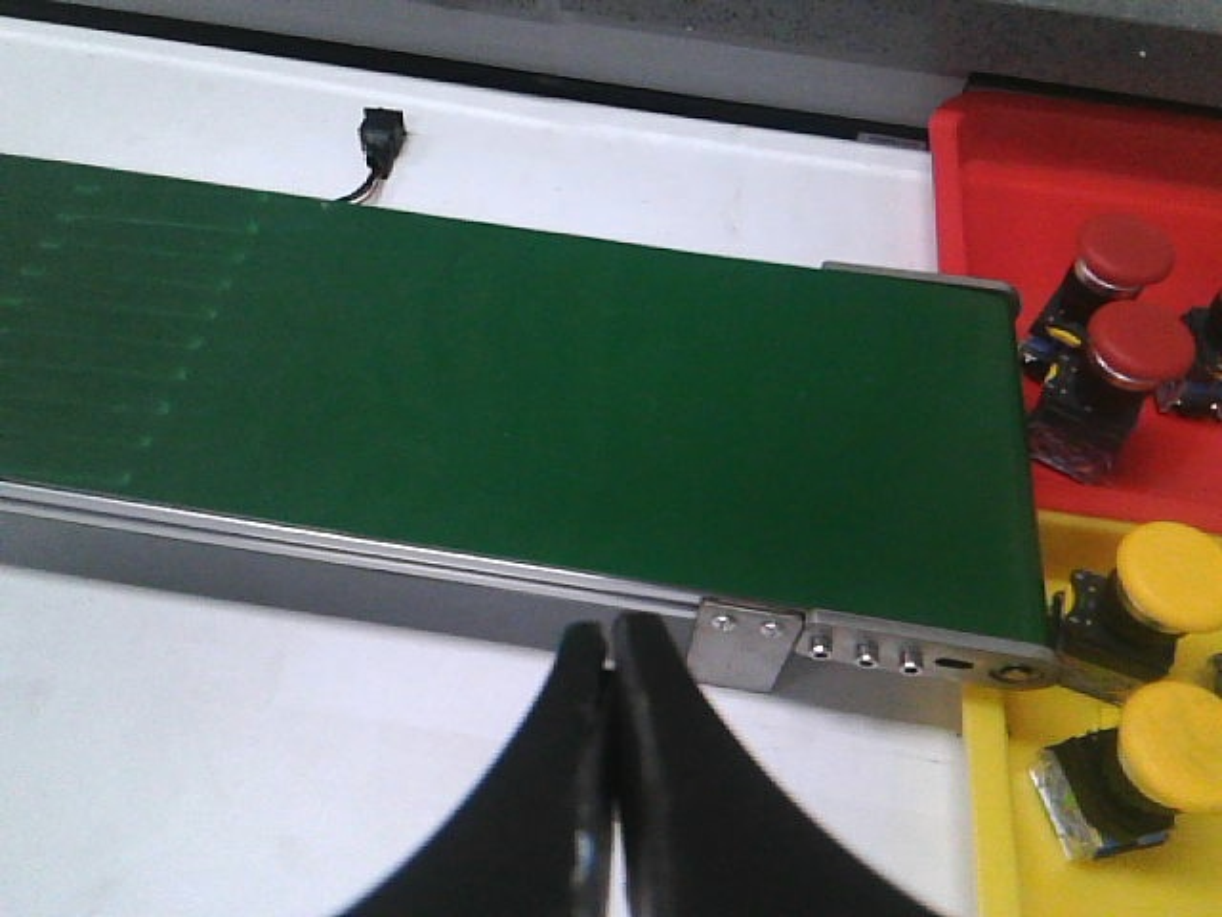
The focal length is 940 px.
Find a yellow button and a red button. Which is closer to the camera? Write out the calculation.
Yellow button: at (1169, 564), depth ≈ 30.0 cm
Red button: at (1127, 249), depth ≈ 37.8 cm
Comparison: 30.0 < 37.8
Answer: yellow button
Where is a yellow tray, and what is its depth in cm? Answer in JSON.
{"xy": [1024, 874], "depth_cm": 31.8}
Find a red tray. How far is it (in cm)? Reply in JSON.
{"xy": [1028, 167], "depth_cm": 51.0}
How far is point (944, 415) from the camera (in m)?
0.34
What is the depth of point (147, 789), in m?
0.33
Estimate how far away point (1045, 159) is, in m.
0.51
